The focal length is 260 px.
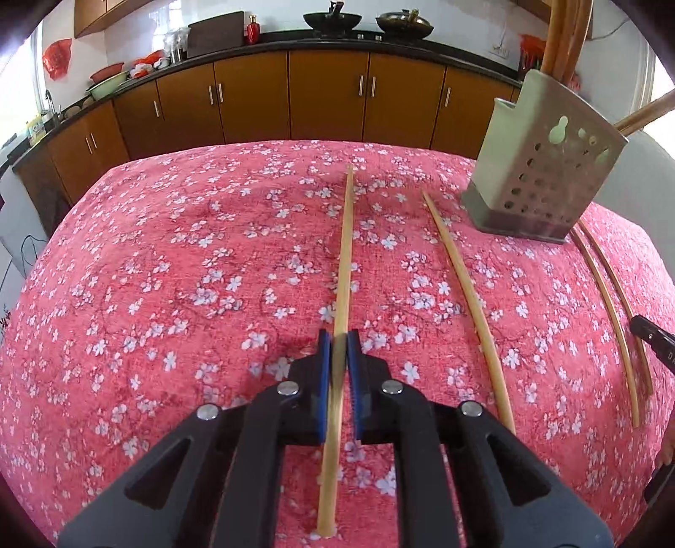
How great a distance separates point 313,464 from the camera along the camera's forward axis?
0.09 m

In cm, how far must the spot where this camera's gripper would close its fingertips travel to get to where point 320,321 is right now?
1.5

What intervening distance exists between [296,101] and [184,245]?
1.24 meters

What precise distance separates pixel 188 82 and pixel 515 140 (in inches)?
59.36

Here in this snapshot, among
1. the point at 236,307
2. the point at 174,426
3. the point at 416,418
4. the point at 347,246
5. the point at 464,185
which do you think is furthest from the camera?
the point at 464,185

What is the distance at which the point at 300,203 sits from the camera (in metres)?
0.20

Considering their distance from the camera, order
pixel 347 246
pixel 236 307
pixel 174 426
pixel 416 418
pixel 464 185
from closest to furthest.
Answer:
pixel 416 418 → pixel 174 426 → pixel 236 307 → pixel 347 246 → pixel 464 185

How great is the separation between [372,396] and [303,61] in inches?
52.91

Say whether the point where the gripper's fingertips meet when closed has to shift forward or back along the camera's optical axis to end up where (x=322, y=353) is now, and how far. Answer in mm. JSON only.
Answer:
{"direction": "back", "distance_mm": 31}

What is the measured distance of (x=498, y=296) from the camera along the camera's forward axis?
151mm

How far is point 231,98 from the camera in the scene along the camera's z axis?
1026 millimetres

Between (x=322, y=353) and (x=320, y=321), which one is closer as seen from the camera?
(x=322, y=353)

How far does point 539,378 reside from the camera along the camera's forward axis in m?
0.11

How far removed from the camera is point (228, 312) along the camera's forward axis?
0.449ft

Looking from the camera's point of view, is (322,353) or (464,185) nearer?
(322,353)

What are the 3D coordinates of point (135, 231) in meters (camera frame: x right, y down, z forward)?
(-0.176, -0.039, 0.175)

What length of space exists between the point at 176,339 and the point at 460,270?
182 mm

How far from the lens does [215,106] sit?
1.05 meters

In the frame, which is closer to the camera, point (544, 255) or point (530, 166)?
point (530, 166)

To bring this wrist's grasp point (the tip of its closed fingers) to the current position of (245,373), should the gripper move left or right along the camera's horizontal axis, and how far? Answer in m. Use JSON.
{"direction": "left", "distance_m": 0.044}

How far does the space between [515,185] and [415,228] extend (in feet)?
0.30

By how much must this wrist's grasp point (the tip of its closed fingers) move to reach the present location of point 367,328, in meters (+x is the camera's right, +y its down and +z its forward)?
(0.017, -0.006, 0.005)

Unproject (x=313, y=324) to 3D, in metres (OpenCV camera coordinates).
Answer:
(-0.012, 0.026, 0.136)

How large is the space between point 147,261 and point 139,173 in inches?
7.19

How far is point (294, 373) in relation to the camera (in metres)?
0.09

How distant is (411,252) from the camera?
173 mm

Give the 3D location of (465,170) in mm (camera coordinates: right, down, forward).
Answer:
(149, -121, 257)
